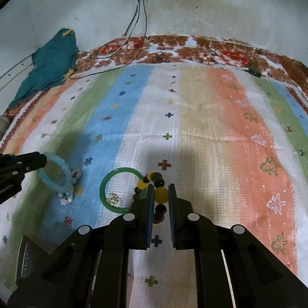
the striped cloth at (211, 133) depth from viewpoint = 254 mm
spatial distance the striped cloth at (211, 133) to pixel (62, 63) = 840 mm
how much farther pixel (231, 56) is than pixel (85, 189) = 287 mm
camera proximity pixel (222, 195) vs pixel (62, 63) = pixel (222, 195)
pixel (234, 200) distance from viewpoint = 178 mm
